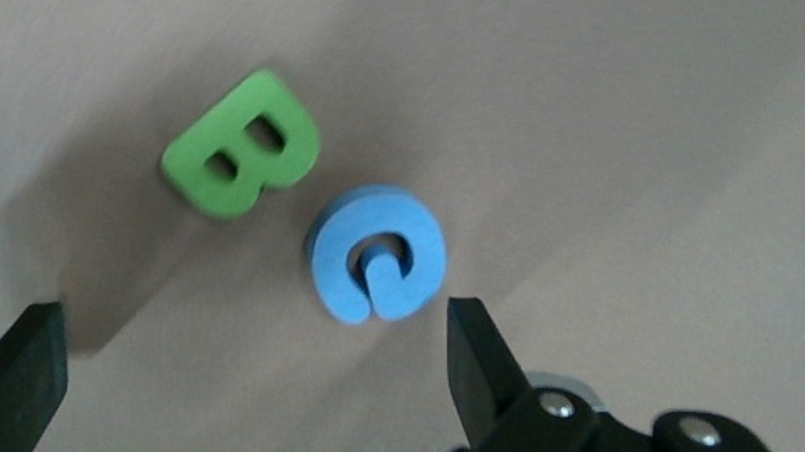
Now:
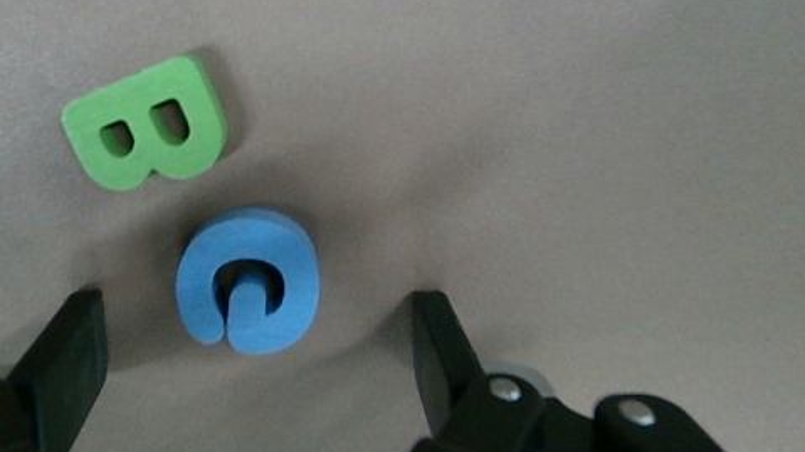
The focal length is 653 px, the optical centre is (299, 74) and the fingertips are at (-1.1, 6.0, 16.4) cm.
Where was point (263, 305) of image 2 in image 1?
[397, 271]
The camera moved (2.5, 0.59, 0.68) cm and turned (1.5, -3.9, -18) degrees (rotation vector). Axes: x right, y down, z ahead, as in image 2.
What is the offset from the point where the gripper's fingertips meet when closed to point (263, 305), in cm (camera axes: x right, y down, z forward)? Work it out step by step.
Match in image 1: (397, 271)
Lens distortion: small
Without the rotation = (397, 271) rotated by (-1.5, 3.9, 18) degrees = (373, 320)
Disparity in x = 373 - 263 = 110 px
Pixels from centre = 373 - 299 = 74 px
Depth = (focal length · move right - pixels from centre · move ahead) / disparity = (653 · 2.5 - 74 · 0.68) / 110 = (1632.5 - 50.32) / 110 = 1582.18 / 110 = 14.4 cm
Right of the camera = (x - centre x) · depth / focal length = (263 - 299) · 14.4 / 653 = -0.8 cm
Down from the camera = (y - centre y) · depth / focal length = (305 - 74) · 14.4 / 653 = 5.1 cm
Offset = (right, down, depth) - fingertips = (-0.8, 5.1, 14.4) - (-1.1, 6.0, 16.4) = (0.3, -0.9, -2.0) cm
Between the fingers? maybe
